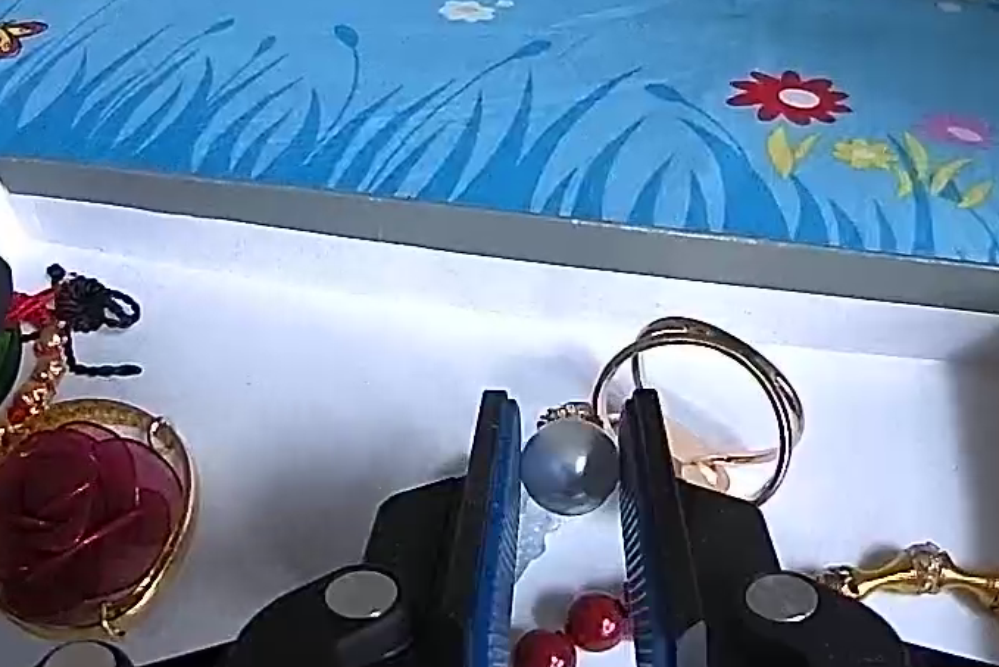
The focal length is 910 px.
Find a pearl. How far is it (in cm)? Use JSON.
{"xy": [570, 467], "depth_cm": 12.1}
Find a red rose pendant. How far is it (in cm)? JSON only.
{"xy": [80, 520], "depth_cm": 15.4}
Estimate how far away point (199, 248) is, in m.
0.224
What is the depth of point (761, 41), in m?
0.328
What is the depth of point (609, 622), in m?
0.151
